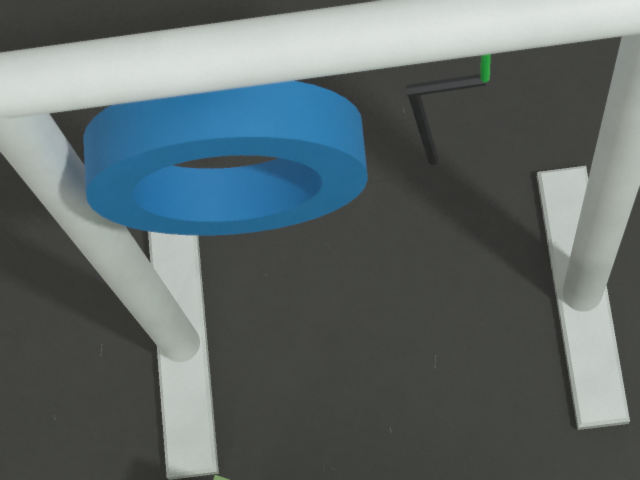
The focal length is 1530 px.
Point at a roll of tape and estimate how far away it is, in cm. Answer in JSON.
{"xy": [225, 130], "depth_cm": 55.8}
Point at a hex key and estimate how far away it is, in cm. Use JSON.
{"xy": [419, 111], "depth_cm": 61.3}
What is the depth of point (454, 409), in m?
0.91
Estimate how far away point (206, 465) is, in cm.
90.0
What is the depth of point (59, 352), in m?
0.94
